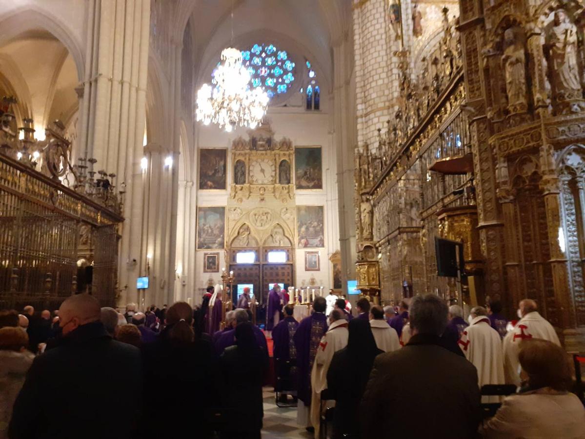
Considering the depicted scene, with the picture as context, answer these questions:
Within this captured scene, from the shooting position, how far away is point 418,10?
671 inches

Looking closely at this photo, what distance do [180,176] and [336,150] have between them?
11244 millimetres

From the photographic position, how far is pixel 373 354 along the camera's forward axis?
3686mm

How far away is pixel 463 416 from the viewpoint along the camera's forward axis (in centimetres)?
212

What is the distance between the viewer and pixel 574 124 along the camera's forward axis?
255 inches

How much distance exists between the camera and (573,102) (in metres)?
6.61

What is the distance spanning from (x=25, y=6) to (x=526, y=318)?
60.2 feet

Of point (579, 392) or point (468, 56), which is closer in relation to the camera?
point (579, 392)

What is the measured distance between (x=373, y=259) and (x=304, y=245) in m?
15.5

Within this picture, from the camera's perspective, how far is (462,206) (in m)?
7.44

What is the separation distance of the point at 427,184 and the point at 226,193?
74.4ft

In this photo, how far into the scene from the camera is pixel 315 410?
569 cm

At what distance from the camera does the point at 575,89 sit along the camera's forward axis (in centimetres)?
673

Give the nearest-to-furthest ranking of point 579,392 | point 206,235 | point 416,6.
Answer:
point 579,392, point 416,6, point 206,235

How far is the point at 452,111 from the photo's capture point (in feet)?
28.3

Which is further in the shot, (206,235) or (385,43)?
(206,235)

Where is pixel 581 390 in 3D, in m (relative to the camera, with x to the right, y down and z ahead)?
(1.91, 1.13, 3.26)

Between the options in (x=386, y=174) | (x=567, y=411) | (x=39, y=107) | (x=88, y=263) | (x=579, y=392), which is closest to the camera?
(x=567, y=411)

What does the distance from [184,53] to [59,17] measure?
1230cm

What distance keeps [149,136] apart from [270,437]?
1971 centimetres

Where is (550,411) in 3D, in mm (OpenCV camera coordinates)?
(1013, 757, 1947)

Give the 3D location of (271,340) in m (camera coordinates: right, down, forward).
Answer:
(-0.63, 3.58, 14.62)

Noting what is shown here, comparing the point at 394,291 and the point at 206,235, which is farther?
the point at 206,235
